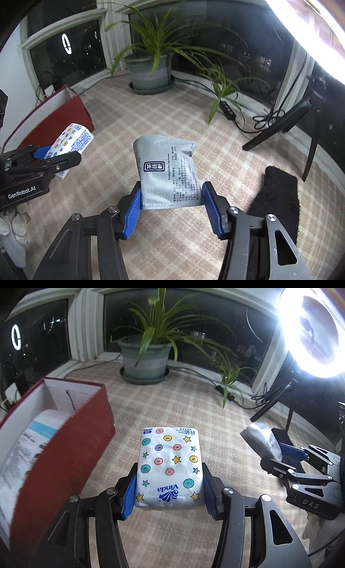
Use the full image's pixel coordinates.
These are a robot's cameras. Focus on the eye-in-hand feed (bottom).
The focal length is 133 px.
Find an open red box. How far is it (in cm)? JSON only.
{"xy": [64, 447], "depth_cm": 10.7}
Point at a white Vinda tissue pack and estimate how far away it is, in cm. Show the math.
Location: (170, 466)
Edge pixels: (136, 468), (202, 467)
Span in pixels = √((202 - 136)² + (468 - 467)²) = 66 px
Physical span ≈ 5.1 cm
Depth = focal length × physical span / span in pixels = 133 × 5.1 / 66 = 10.3 cm
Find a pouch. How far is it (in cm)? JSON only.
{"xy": [261, 442], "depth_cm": 13.8}
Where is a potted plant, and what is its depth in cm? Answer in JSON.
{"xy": [145, 361], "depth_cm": 29.0}
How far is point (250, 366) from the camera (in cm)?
35.7
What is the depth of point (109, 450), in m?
0.205
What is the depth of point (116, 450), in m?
0.208
